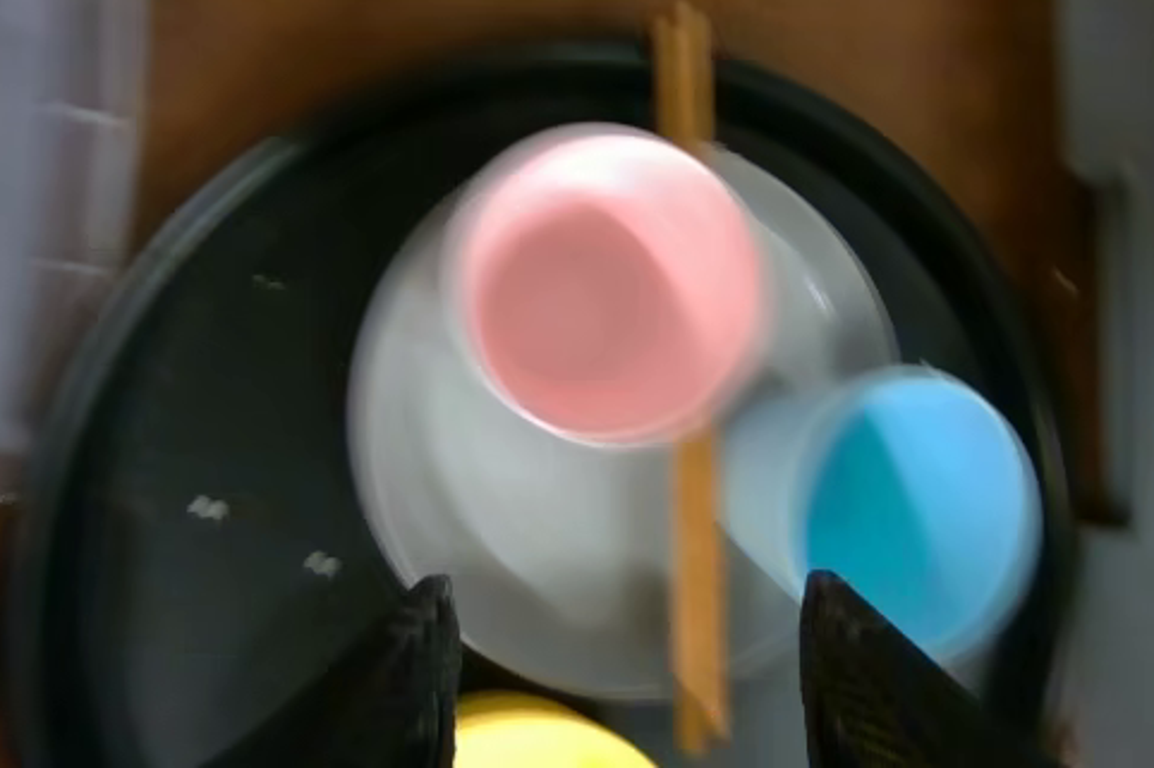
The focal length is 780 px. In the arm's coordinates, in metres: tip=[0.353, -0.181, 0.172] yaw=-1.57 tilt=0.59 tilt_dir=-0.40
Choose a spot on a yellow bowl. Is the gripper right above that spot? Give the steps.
Yellow bowl: pixel (520, 730)
Spot straight below the gripper: (501, 475)
Gap right in the picture ~ 0.003 m
Gap up in the picture ~ -0.070 m
Picture right, in the arm's axes = (cos(yaw), sin(yaw)) = (cos(-1.57), sin(-1.57)) = (0.001, -1.000)
Picture up, in the arm's axes = (-sin(yaw), cos(yaw)) = (1.000, 0.001)
Move = gap right * picture right + gap up * picture up = 0.003 * (0.001, -1.000) + (-0.070) * (1.000, 0.001) = (-0.070, -0.003) m
Target = tip + move = (0.353, -0.181) + (-0.070, -0.003) = (0.283, -0.184) m
Length of the move = sqrt((-0.070)**2 + (-0.003)**2) = 0.070 m
Lined up (within 0.02 m)? 0.070 >= 0.02, so no
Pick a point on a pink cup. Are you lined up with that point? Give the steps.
Pink cup: pixel (604, 257)
Spot straight below the gripper: (501, 475)
Gap right in the picture ~ 0.017 m
Gap up in the picture ~ 0.061 m
Picture right, in the arm's axes = (cos(yaw), sin(yaw)) = (cos(-1.57), sin(-1.57)) = (0.001, -1.000)
Picture up, in the arm's axes = (-sin(yaw), cos(yaw)) = (1.000, 0.001)
Move = gap right * picture right + gap up * picture up = 0.017 * (0.001, -1.000) + 0.061 * (1.000, 0.001) = (0.061, -0.017) m
Target = tip + move = (0.353, -0.181) + (0.061, -0.017) = (0.414, -0.198) m
Length of the move = sqrt(0.061**2 + (-0.017)**2) = 0.063 m
Lined up (within 0.02 m)? 0.063 >= 0.02, so no
